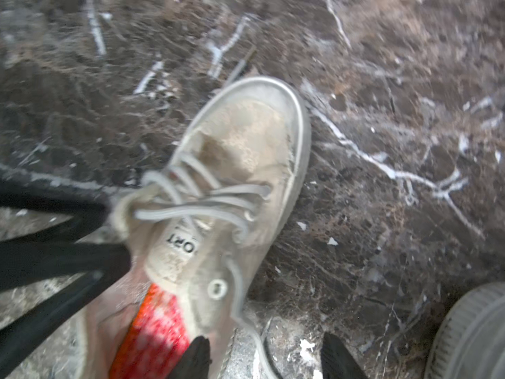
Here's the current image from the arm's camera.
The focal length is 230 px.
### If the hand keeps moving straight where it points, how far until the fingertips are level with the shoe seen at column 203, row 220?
About 4.7 cm.

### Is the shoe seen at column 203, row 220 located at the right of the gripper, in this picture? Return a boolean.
False

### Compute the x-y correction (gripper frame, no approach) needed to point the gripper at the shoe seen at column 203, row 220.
Left 3.2 cm and up 2.9 cm.

